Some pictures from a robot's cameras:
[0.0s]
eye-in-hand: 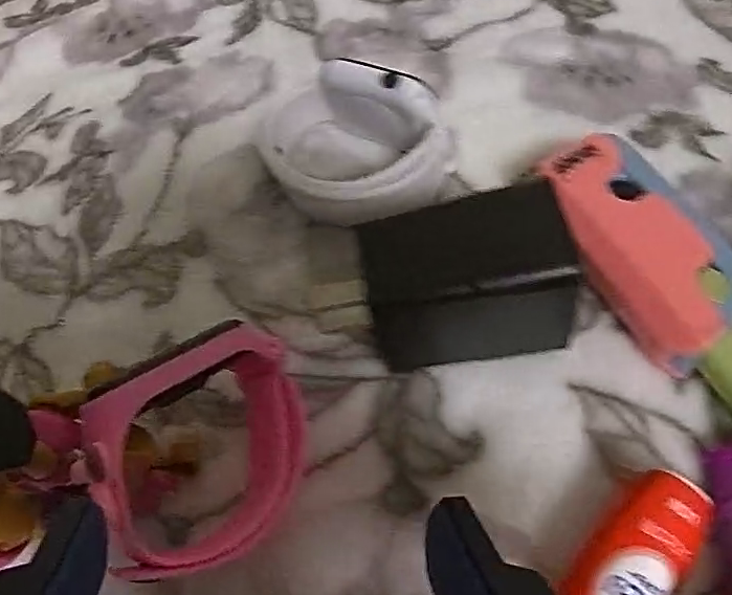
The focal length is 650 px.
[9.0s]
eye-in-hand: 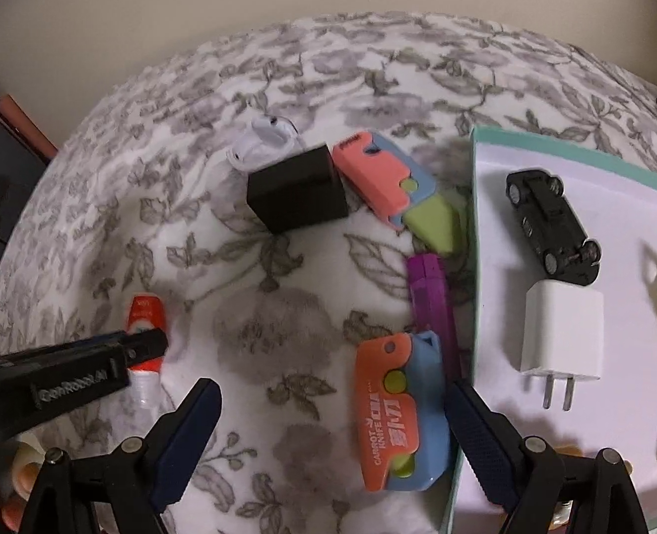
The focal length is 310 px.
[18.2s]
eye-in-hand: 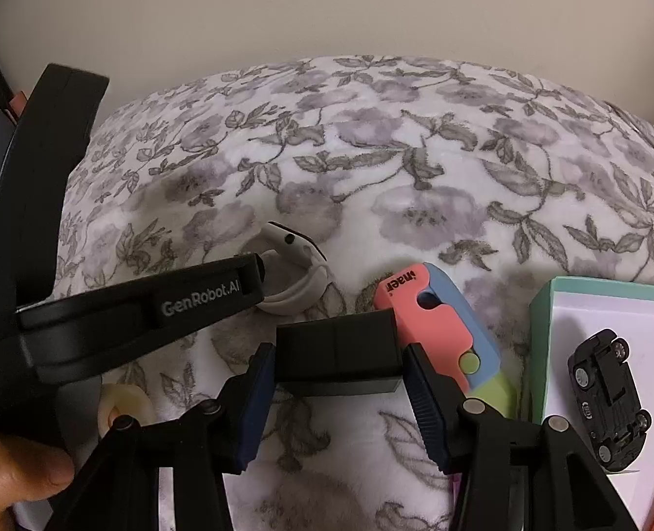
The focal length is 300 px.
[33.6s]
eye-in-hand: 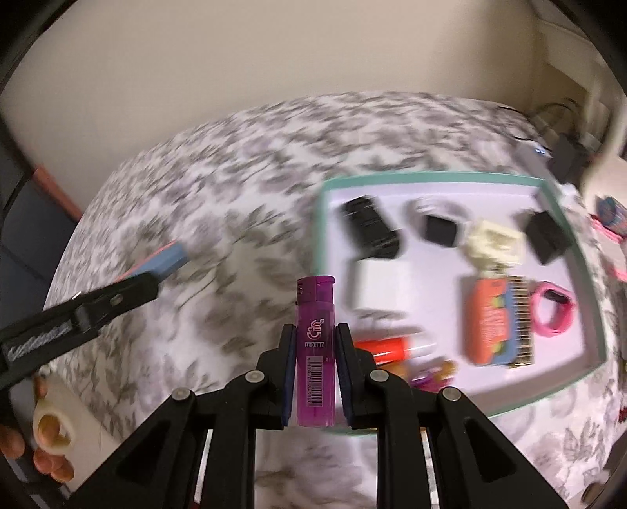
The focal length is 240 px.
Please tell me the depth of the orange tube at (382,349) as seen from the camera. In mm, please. 154 mm
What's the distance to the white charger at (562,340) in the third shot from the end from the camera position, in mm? 100 mm
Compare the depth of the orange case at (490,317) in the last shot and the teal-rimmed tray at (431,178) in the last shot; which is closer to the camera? the orange case
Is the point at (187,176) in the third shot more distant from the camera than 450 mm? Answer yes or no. no
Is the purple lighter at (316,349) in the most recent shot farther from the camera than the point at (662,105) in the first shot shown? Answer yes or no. no
